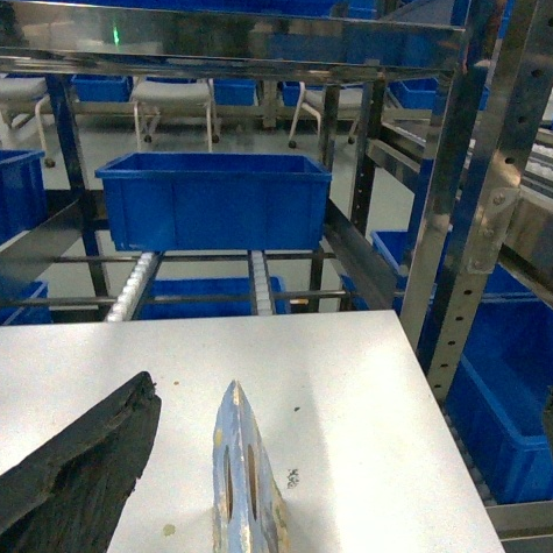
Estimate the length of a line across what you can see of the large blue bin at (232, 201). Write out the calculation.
True size ≈ 44.9 cm
Endpoints: (106, 201), (325, 201)
Apparent size = 325 - 106 = 219 px
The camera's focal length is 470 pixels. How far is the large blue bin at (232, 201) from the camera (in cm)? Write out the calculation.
Distance = focal length × true size / apparent size = 470 × 44.9 / 219 = 96.4 cm
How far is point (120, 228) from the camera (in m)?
0.977
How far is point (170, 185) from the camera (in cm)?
93.8
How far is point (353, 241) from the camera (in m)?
1.004
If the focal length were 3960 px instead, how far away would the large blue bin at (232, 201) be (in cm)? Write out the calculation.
Distance = focal length × true size / apparent size = 3960 × 44.9 / 219 = 811.9 cm
